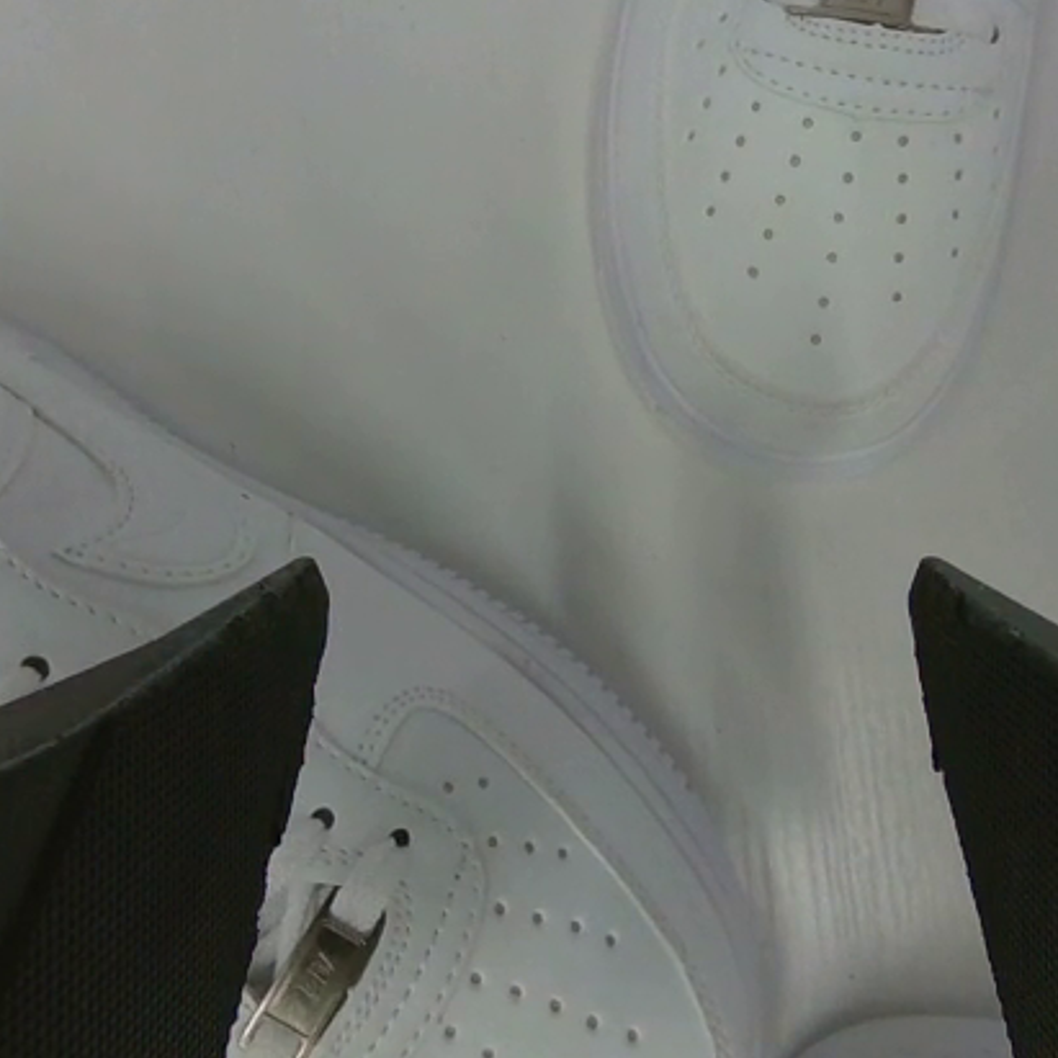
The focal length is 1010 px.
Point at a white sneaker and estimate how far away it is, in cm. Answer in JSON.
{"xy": [812, 117], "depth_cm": 19.6}
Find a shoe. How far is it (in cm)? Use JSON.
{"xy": [503, 884], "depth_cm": 17.6}
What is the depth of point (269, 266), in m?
0.256
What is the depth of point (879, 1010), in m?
0.224
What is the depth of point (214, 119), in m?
0.264
